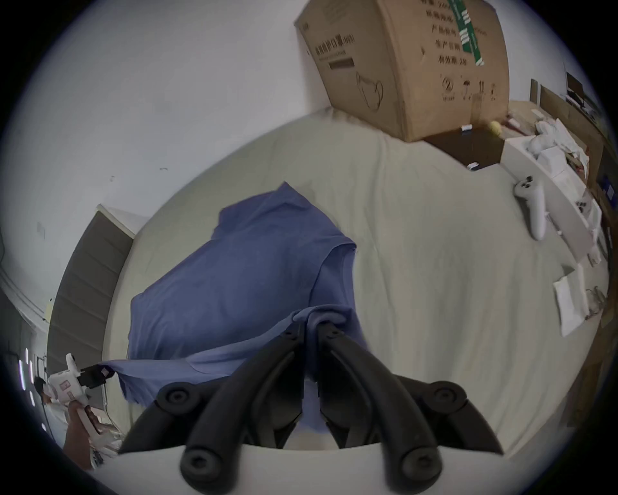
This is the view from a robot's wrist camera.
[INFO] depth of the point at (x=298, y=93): 26 in
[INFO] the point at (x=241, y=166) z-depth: 23 in
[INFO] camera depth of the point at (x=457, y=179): 10 in
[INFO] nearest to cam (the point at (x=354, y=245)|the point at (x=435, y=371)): The point at (x=435, y=371)
